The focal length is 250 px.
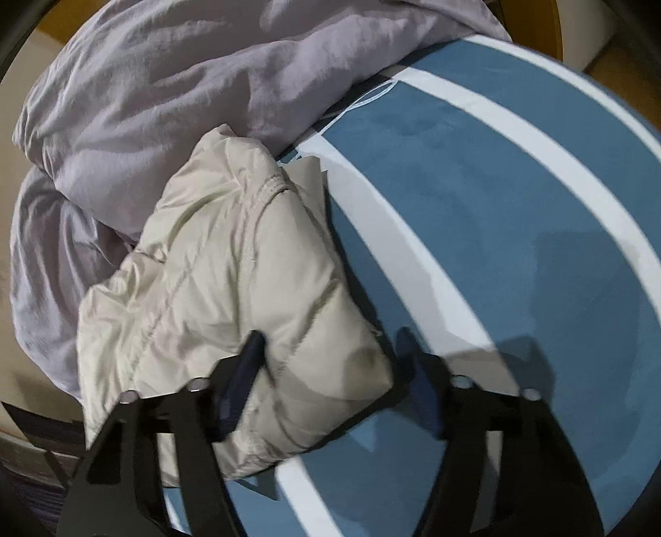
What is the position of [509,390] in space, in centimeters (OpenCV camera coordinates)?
(8.0, 5.2, 8.4)

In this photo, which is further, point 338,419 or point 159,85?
point 159,85

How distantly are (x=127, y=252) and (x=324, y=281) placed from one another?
0.347m

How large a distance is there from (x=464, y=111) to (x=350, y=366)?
192mm

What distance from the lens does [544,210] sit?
99mm

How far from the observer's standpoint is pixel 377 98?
20.1 cm

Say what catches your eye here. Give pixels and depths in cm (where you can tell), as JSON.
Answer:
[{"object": "thin white cord", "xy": [372, 97]}, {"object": "jacket", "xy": [206, 296], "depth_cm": 13.2}]

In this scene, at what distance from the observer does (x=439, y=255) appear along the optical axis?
12.6cm

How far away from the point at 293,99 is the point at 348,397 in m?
0.232

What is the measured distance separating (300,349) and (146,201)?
0.798 feet

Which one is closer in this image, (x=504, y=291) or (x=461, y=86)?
(x=504, y=291)

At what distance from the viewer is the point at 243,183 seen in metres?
0.148

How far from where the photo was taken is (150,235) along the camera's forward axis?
0.175m

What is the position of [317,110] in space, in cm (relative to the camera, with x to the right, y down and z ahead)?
(-1.2, -15.6, 21.1)

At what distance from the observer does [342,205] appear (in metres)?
0.174

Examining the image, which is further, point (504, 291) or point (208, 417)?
point (504, 291)

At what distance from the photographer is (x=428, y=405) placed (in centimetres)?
7.2

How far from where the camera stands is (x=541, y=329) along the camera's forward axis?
0.279 feet
